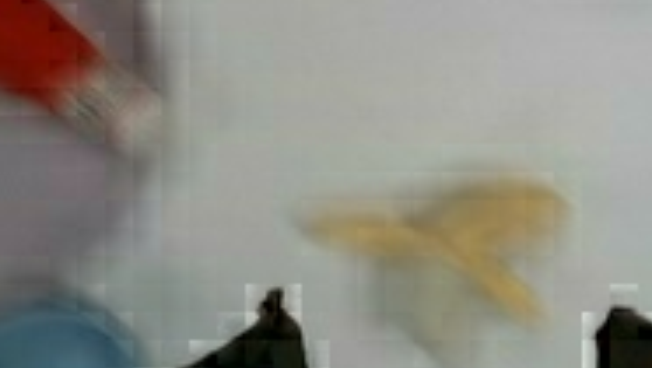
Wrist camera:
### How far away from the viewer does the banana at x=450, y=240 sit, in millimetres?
588 millimetres from the camera.

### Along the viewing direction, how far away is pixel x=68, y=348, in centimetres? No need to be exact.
56 centimetres from the camera.

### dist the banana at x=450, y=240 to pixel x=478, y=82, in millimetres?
Close to 86 millimetres.

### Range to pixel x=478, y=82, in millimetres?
587 millimetres.

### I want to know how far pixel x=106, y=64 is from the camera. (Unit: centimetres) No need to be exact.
56 centimetres, roughly.

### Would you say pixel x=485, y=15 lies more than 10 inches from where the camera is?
Yes

